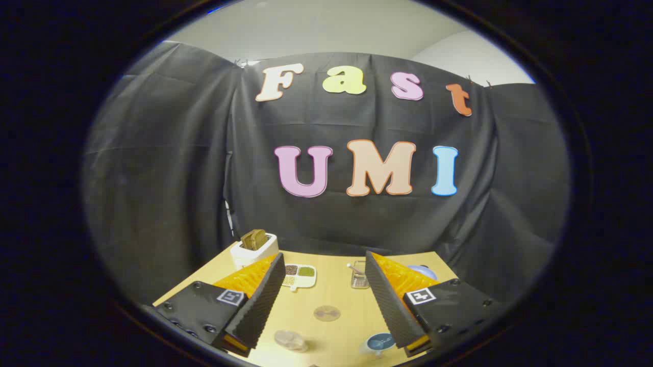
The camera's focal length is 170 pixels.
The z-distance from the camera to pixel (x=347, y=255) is 90.3 cm.
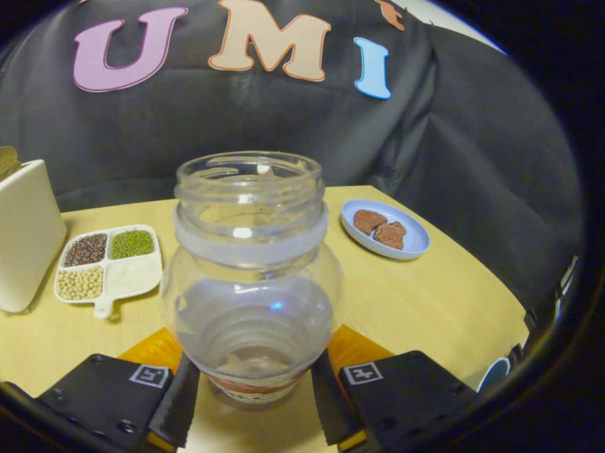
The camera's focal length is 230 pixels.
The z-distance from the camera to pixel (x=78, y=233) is 24.1 cm.
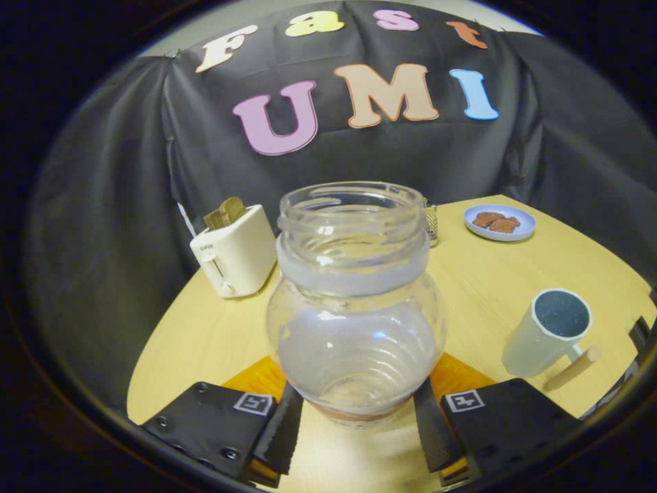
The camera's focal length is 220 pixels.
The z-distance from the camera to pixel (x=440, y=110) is 60.1 cm.
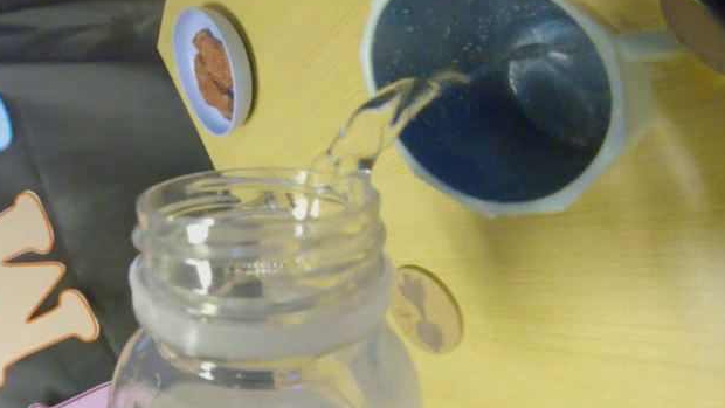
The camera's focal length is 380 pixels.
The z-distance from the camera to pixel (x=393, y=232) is 37.2 cm.
